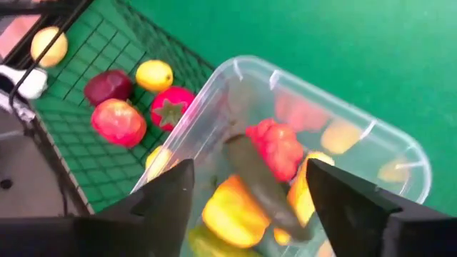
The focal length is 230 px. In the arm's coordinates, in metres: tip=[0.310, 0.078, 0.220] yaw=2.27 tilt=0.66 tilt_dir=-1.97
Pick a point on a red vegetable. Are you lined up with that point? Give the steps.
Red vegetable: pixel (278, 145)
Where the gripper would land if lowered straight down: (286, 174)
Gap right in the picture ≈ -0.006 m
Gap up in the picture ≈ 0.027 m
Picture right, in the arm's axes = (cos(yaw), sin(yaw)) = (cos(2.27), sin(2.27)) = (-0.644, 0.765)
Picture up, in the arm's axes = (-sin(yaw), cos(yaw)) = (-0.765, -0.644)
Move = gap right × picture right + gap up × picture up = -0.006 × (-0.644, 0.765) + 0.027 × (-0.765, -0.644) = (-0.017, -0.022) m
Target = tip + move = (0.310, 0.078) + (-0.017, -0.022) = (0.293, 0.056) m
Distance to move = √((-0.017)² + (-0.022)²) = 0.028 m
Lined up (within 0.02 m)? 0.028 ≥ 0.02, so no
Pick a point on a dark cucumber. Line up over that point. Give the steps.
Dark cucumber: pixel (258, 181)
Where the gripper would land if lowered straight down: (286, 174)
Gap right in the picture ≈ -0.022 m
Gap up in the picture ≈ -0.006 m
Picture right, in the arm's axes = (cos(yaw), sin(yaw)) = (cos(2.27), sin(2.27)) = (-0.644, 0.765)
Picture up, in the arm's axes = (-sin(yaw), cos(yaw)) = (-0.765, -0.644)
Move = gap right × picture right + gap up × picture up = -0.022 × (-0.644, 0.765) + (-0.006) × (-0.765, -0.644) = (0.019, -0.013) m
Target = tip + move = (0.310, 0.078) + (0.019, -0.013) = (0.329, 0.065) m
Distance to move = √(0.019² + (-0.013)²) = 0.023 m
Lined up before moving (within 0.02 m)? 0.023 ≥ 0.02, so no
